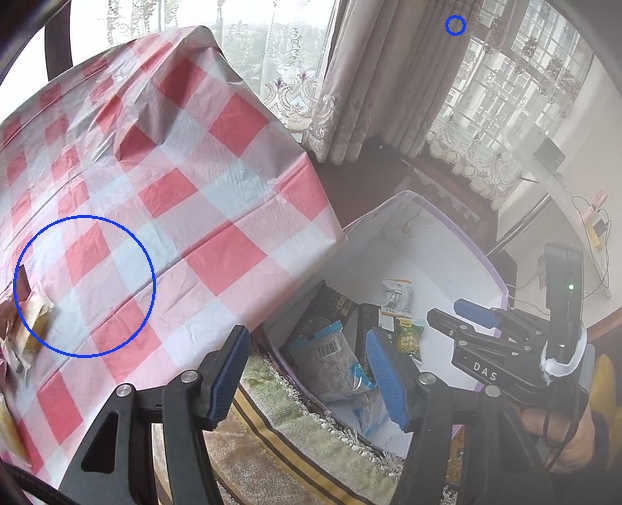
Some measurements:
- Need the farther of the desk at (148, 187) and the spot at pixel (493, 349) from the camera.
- Looks like the desk at (148, 187).
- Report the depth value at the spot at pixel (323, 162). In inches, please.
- That's 49.3 in.
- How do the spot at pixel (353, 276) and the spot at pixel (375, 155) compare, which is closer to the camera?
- That would be the spot at pixel (353, 276).
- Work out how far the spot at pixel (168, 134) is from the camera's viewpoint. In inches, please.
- Estimated at 9.1 in.
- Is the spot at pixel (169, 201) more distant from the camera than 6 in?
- Yes
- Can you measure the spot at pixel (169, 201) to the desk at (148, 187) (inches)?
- Around 1.7 in.
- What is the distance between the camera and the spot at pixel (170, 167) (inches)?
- 9.1 in or so.
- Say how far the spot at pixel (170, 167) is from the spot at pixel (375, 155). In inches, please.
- About 62.8 in apart.
